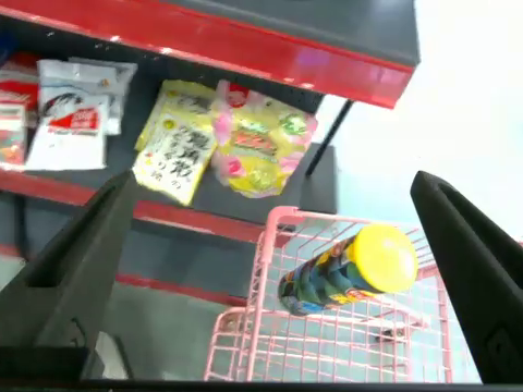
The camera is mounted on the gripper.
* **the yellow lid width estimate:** 6.8 centimetres
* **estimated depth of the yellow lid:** 34.7 centimetres
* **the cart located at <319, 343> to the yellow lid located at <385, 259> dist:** 75.4 centimetres
